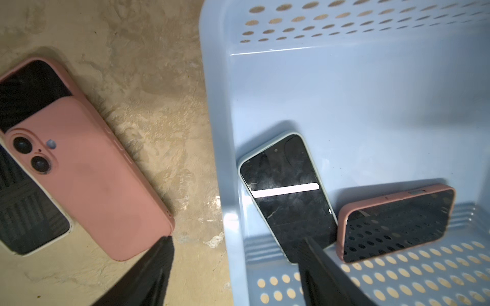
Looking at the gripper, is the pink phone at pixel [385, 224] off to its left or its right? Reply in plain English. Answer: Horizontally, the pink phone at pixel [385, 224] is offset from the gripper to the right.
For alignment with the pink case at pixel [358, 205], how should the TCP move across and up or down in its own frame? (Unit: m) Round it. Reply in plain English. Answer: In the gripper frame, pointing the fingers straight at the pink case at pixel [358, 205] calls for a shift of 0.14 m to the right and 0.05 m down.
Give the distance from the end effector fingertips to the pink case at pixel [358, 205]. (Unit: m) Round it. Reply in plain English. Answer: The pink case at pixel [358, 205] lies roughly 0.17 m from the fingertips.
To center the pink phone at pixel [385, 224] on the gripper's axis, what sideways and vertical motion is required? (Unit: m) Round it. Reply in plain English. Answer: To center the pink phone at pixel [385, 224] on the tool axis, the gripper moves 0.17 m to the right and 0.07 m down.
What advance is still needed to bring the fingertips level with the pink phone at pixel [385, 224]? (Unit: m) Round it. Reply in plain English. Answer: Along the tool axis, the pink phone at pixel [385, 224] sits beyond the tool tip by 0.07 m.
